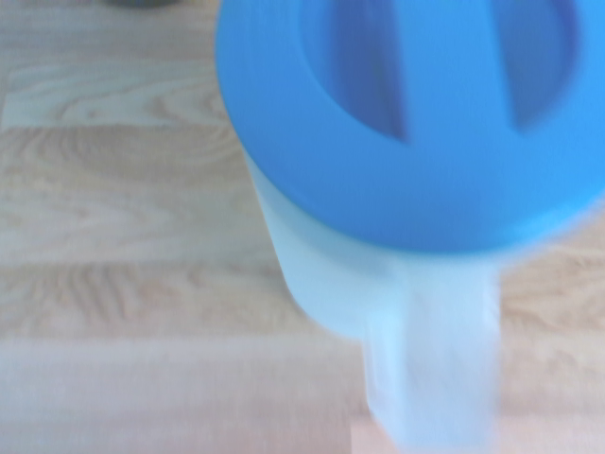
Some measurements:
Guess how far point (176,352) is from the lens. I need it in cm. 38.5
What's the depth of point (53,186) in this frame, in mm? 418
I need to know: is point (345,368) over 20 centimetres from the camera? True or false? true
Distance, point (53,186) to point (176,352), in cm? 15.2
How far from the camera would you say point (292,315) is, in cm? 39.3
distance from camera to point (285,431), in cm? 37.1
